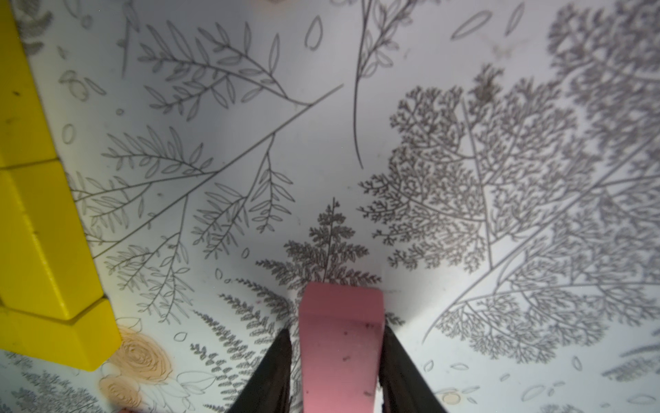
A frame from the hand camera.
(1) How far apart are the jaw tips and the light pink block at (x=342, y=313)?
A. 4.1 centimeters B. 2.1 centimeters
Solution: B. 2.1 centimeters
